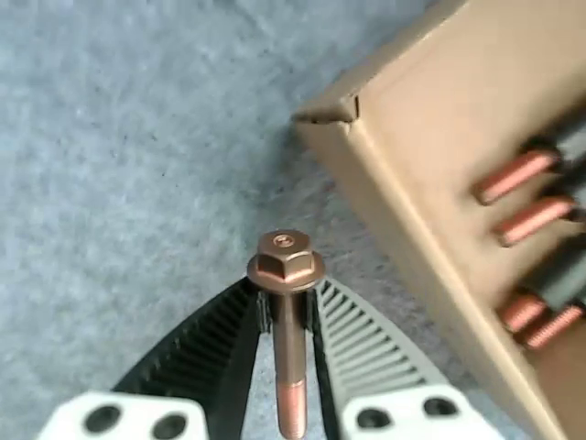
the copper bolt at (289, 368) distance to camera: 11.7 cm
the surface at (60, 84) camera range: 12.7 cm
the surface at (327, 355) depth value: 9.0 cm
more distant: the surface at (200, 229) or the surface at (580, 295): the surface at (580, 295)
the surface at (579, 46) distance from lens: 15.7 cm
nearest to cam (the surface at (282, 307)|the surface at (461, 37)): the surface at (282, 307)
